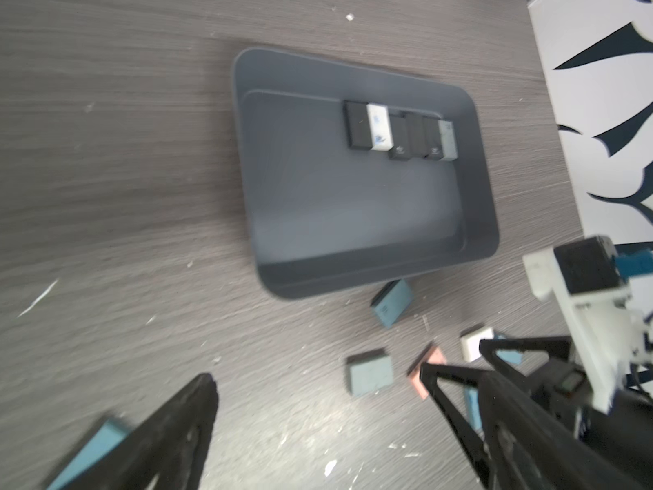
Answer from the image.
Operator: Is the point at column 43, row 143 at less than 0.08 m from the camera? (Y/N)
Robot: N
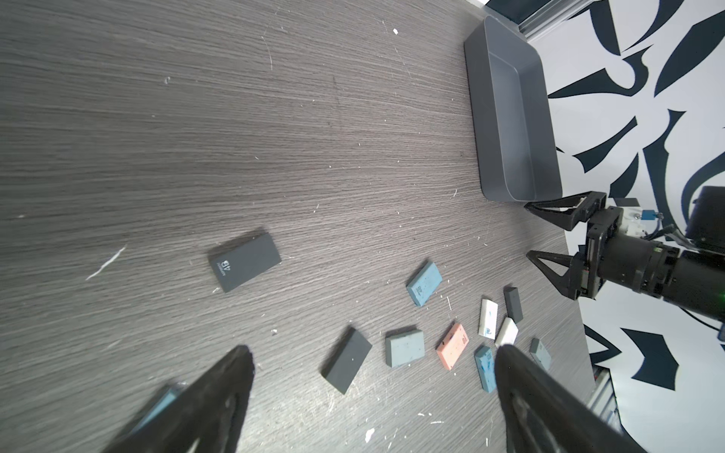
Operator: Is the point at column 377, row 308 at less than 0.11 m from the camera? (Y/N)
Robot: N
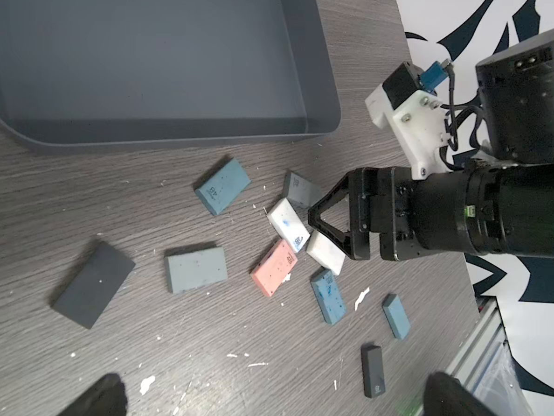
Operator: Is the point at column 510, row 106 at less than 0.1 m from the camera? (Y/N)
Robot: N
